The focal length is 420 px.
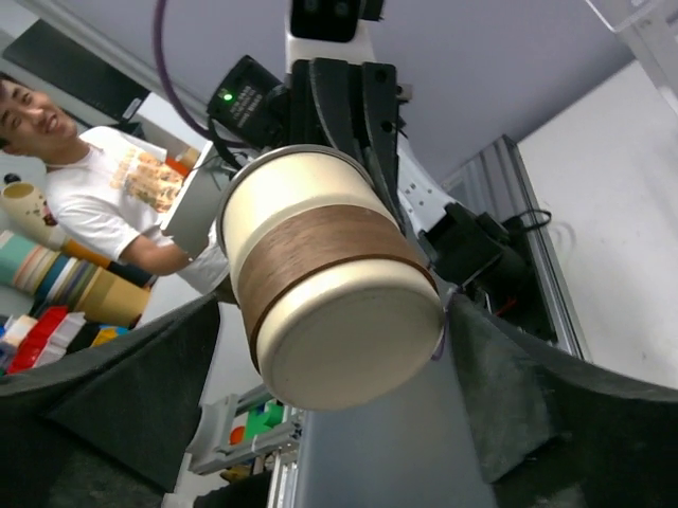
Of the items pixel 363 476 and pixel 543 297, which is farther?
pixel 363 476

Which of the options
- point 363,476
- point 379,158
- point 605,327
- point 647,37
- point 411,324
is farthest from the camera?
point 363,476

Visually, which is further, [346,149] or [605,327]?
[605,327]

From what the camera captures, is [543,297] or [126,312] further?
[126,312]

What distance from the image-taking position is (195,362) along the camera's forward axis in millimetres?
125

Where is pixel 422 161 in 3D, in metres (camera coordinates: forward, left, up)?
(0.773, -0.139, 0.168)

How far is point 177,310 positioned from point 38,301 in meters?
2.395

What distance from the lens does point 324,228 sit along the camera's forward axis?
135mm

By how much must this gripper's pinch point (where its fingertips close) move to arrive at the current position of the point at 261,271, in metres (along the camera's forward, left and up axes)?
(-0.015, 0.023, 0.012)

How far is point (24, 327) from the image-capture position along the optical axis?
5.956 ft

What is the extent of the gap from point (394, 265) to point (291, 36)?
0.192 meters

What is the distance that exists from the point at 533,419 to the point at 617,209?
0.505 m

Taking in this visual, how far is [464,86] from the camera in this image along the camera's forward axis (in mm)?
658

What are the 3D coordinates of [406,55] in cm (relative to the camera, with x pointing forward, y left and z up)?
(62.8, -8.9, 29.8)

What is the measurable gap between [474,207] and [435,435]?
36.2cm

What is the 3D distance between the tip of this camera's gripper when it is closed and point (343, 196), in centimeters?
3.9

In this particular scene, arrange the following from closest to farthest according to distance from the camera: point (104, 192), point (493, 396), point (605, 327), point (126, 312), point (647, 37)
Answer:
point (493, 396)
point (647, 37)
point (605, 327)
point (104, 192)
point (126, 312)

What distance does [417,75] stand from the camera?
650mm

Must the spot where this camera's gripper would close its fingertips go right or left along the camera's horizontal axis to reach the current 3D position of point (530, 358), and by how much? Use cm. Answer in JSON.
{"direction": "right", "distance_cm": 4.4}

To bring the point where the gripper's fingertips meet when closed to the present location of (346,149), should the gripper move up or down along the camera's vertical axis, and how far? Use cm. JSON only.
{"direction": "up", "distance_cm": 7.2}

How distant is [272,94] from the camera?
0.297 m

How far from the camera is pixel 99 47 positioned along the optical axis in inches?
24.26

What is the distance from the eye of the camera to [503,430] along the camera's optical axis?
95 mm

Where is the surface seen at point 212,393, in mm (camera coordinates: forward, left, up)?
(1241, 404, -423)

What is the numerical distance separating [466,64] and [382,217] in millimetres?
578

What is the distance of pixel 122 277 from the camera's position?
7.510ft

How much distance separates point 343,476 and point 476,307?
0.594 m
